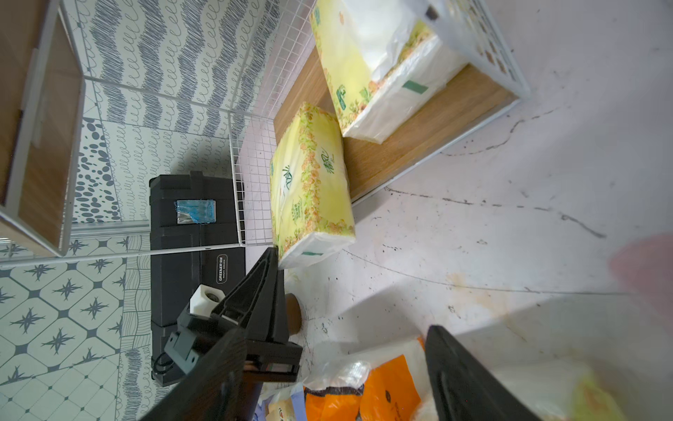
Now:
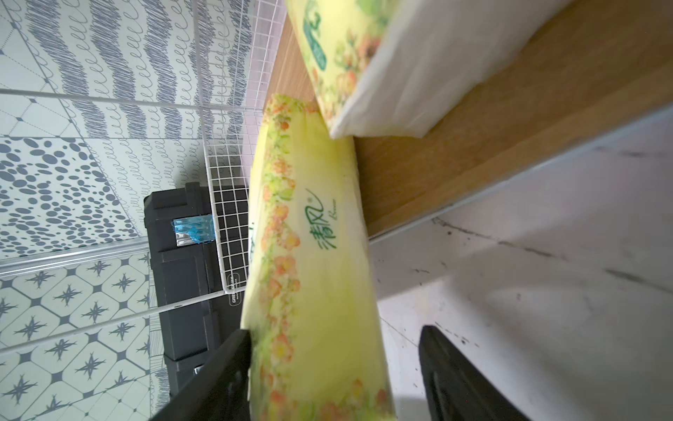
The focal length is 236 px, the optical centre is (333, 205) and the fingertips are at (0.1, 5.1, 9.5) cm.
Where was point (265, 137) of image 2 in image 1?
[299, 122]
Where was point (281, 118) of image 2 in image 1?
[308, 114]
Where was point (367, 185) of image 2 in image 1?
[351, 168]
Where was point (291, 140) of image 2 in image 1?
[313, 125]
